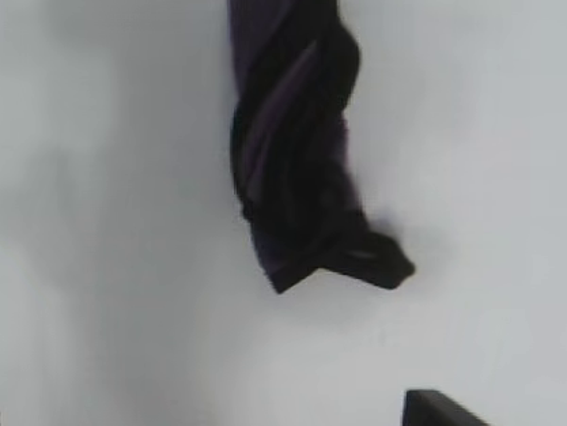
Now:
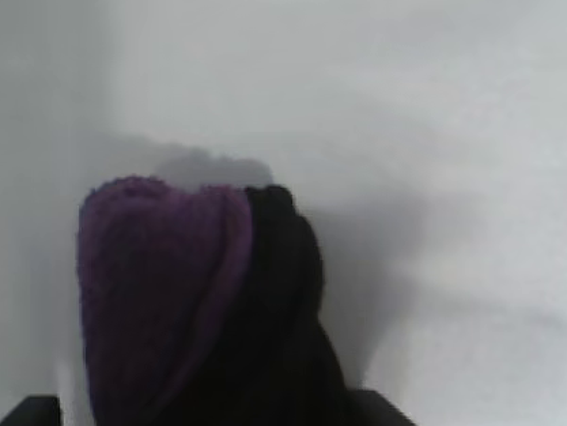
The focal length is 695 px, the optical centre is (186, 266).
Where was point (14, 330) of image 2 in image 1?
[194, 81]
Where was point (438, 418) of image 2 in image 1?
[421, 88]
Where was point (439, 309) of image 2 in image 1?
[416, 26]
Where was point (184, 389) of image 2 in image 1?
[268, 39]
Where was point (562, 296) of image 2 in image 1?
[482, 5]
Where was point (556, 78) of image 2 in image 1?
out of view
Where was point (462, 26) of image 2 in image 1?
out of view
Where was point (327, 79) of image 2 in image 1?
out of view
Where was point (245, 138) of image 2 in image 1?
out of view
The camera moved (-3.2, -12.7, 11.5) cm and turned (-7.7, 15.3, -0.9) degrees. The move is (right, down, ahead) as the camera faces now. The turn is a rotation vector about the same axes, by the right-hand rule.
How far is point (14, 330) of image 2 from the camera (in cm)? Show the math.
Same point in image 1: (194, 81)
Lens distortion: small
Without the rotation = (194, 81) rotated by (7.7, -15.3, 0.9) degrees = (4, -34)
Disparity in y = -34 - 330 = -364 px
Pixels from centre = -34 - 266 = -300 px
Depth = (focal length * move down - pixels from centre * move ahead) / disparity = (695 * (-12.7) - (-300) * 11.5) / (-364) = (-8826.5 - (-3450)) / (-364) = -5376.5 / (-364) = 14.8 cm
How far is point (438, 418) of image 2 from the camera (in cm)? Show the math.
Same point in image 1: (421, 88)
Lens distortion: small
Without the rotation = (421, 88) rotated by (7.7, -15.3, 0.9) degrees = (236, -1)
Disparity in y = -1 - 418 = -419 px
Pixels from centre = -1 - 266 = -267 px
Depth = (focal length * move down - pixels from centre * move ahead) / disparity = (695 * (-12.7) - (-267) * 11.5) / (-419) = (-8826.5 - (-3070.5)) / (-419) = -5756 / (-419) = 13.7 cm
